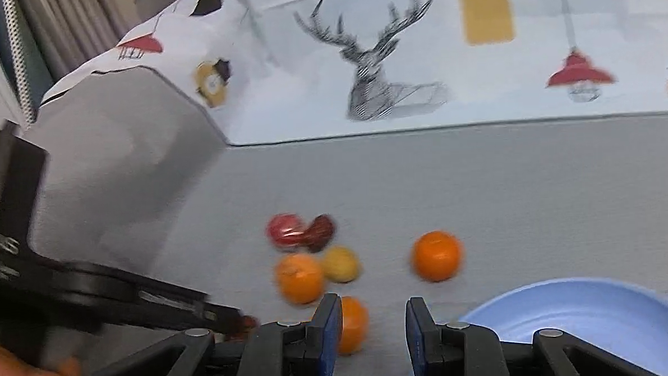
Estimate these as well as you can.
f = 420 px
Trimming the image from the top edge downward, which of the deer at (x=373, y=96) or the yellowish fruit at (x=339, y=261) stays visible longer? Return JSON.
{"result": "the yellowish fruit"}

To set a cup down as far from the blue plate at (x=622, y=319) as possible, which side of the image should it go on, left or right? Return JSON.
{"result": "left"}

